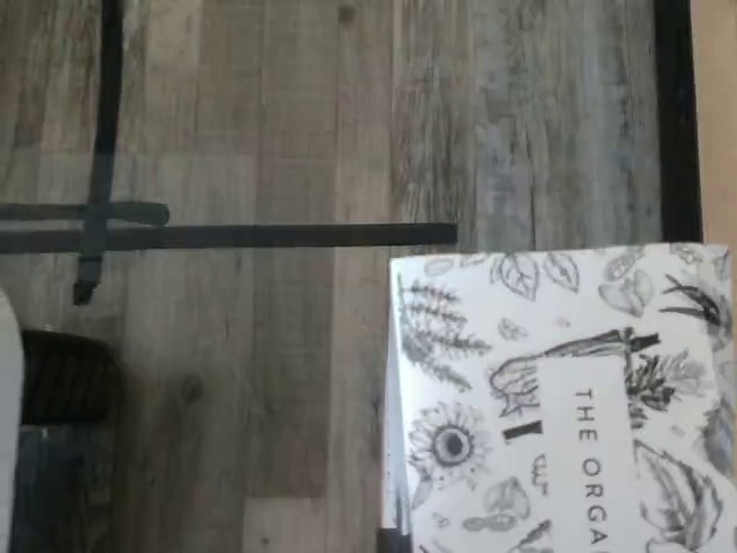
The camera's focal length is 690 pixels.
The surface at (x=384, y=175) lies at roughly 0.584 m from the camera.
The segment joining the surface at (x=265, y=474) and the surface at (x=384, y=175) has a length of 0.260 m.
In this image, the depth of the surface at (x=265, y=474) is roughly 0.543 m.
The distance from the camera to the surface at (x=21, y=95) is 0.597 m.
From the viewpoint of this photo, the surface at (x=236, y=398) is 0.553 m away.
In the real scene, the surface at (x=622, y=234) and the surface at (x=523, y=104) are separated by 0.138 m, point to point.
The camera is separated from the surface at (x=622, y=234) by 0.578 m.
